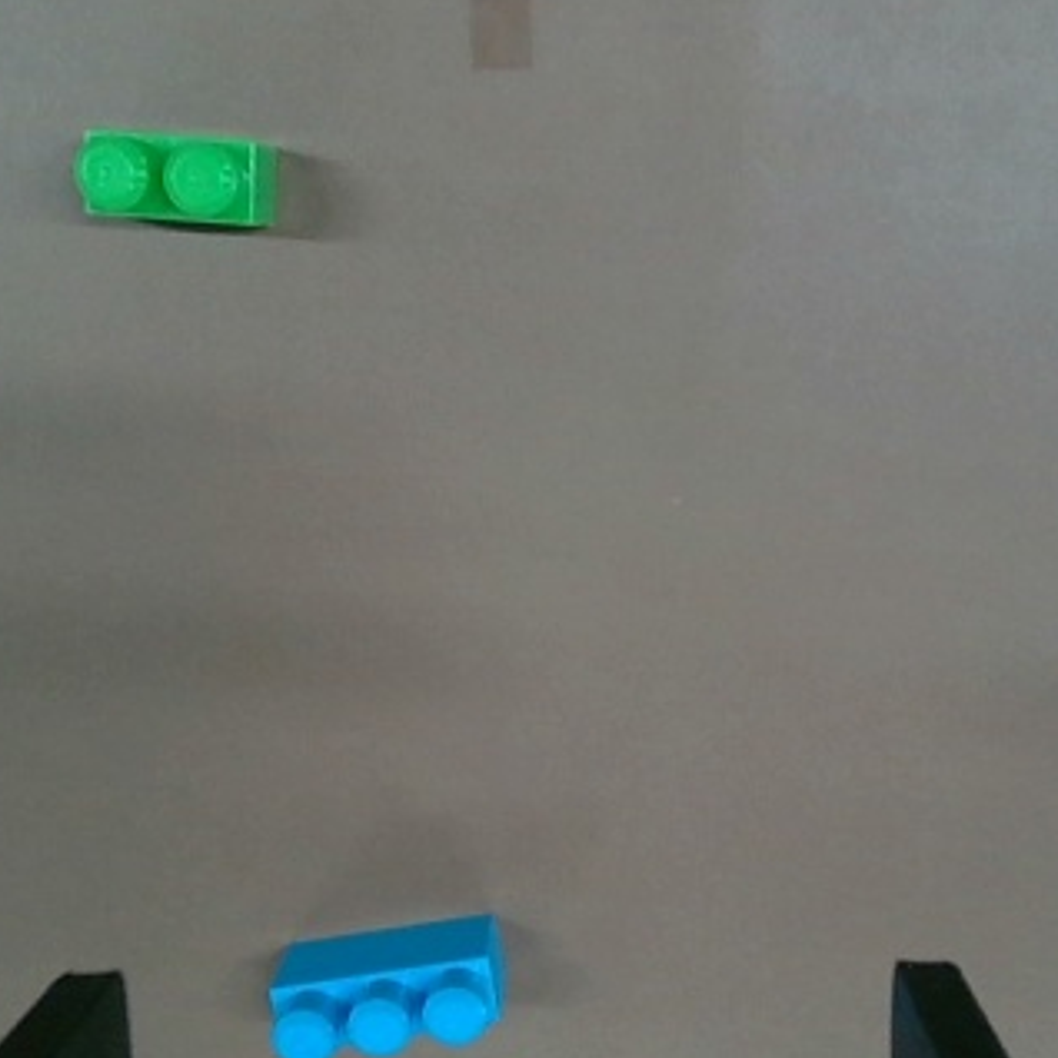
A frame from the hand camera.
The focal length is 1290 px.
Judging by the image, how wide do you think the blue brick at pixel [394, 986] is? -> 5.5 cm.
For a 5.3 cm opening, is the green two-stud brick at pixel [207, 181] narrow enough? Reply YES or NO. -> YES.
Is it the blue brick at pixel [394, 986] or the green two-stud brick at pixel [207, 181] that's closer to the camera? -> The green two-stud brick.
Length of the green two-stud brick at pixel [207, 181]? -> 7.1 cm.
